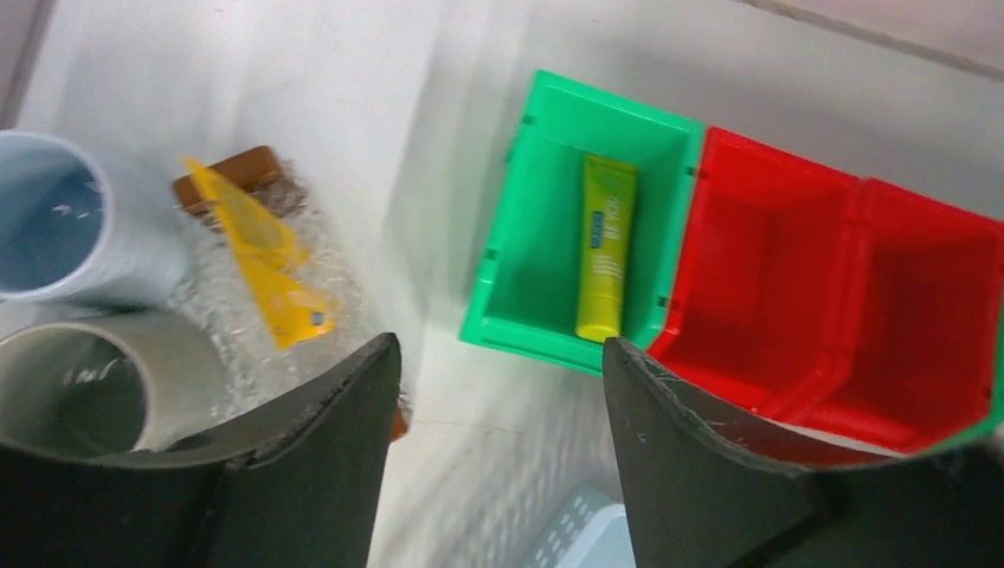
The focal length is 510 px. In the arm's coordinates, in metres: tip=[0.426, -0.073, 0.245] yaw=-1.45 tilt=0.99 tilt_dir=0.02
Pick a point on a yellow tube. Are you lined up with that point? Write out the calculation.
Yellow tube: pixel (611, 176)
Going straight down, the gripper lands at: (459, 346)
Error right in the picture ≈ 0.117 m
Error up in the picture ≈ 0.130 m
Picture right, in the arm's axes = (cos(yaw), sin(yaw)) = (cos(-1.45), sin(-1.45)) = (0.121, -0.993)
Picture up, in the arm's axes = (-sin(yaw), cos(yaw)) = (0.993, 0.121)
Move = error right × picture right + error up × picture up = 0.117 × (0.121, -0.993) + 0.130 × (0.993, 0.121) = (0.143, -0.100) m
Goal = tip + move = (0.426, -0.073) + (0.143, -0.100) = (0.569, -0.173) m
Distance to move = √(0.143² + (-0.100)²) = 0.174 m
Lined up (within 0.02 m)? 0.174 ≥ 0.02, so no
